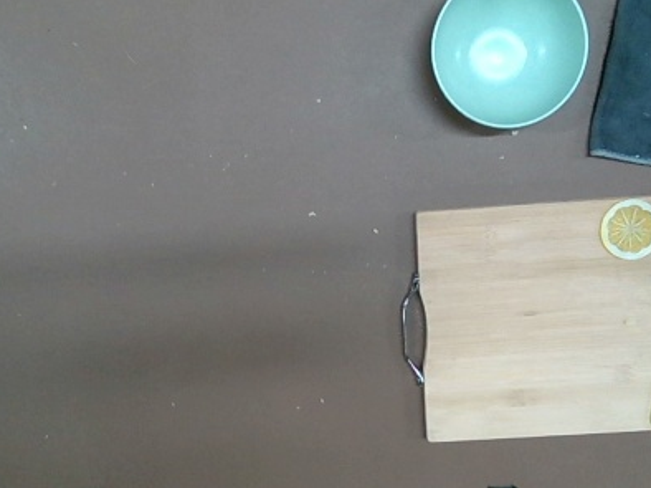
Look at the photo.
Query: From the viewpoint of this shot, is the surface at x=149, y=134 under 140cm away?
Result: yes
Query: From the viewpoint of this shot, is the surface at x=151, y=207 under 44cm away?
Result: no
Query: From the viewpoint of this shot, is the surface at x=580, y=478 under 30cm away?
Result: no
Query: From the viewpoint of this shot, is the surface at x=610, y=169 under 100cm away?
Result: yes
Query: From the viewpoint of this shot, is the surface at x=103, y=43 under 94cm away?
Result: yes
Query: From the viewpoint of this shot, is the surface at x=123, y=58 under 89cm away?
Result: yes
